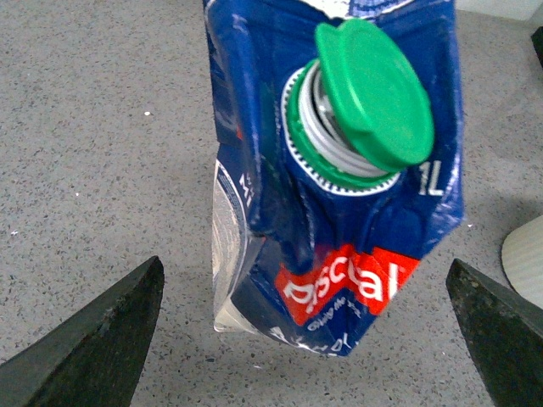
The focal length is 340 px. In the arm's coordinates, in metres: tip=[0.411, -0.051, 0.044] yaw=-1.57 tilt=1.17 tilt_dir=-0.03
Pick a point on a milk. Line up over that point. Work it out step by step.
Milk: at (338, 254)
Where the gripper would land: (305, 270)
Gap right in the image ≈ 0.006 m
Gap up in the image ≈ -0.002 m
Image right, in the arm's axes = (cos(yaw), sin(yaw)) = (cos(-1.57), sin(-1.57)) = (0.001, -1.000)
Image up, in the arm's axes = (-sin(yaw), cos(yaw)) = (1.000, 0.001)
Move = gap right × image right + gap up × image up = 0.006 × (0.001, -1.000) + (-0.002) × (1.000, 0.001) = (-0.002, -0.006) m
New position = tip + move = (0.411, -0.051) + (-0.002, -0.006) = (0.409, -0.057) m
Length of the move = √((-0.002)² + (-0.006)²) = 0.006 m
Lined up to begin with (within 0.02 m)? 0.006 < 0.02, so yes
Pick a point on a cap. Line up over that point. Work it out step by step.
Cap: at (372, 93)
Where the gripper would land: (305, 270)
Gap right in the image ≈ 0.002 m
Gap up in the image ≈ 0.006 m
Image right, in the arm's axes = (cos(yaw), sin(yaw)) = (cos(-1.57), sin(-1.57)) = (0.001, -1.000)
Image up, in the arm's axes = (-sin(yaw), cos(yaw)) = (1.000, 0.001)
Move = gap right × image right + gap up × image up = 0.002 × (0.001, -1.000) + 0.006 × (1.000, 0.001) = (0.006, -0.002) m
New position = tip + move = (0.411, -0.051) + (0.006, -0.002) = (0.417, -0.053) m
Length of the move = √(0.006² + (-0.002)²) = 0.006 m
Lined up to begin with (within 0.02 m)? 0.006 < 0.02, so yes
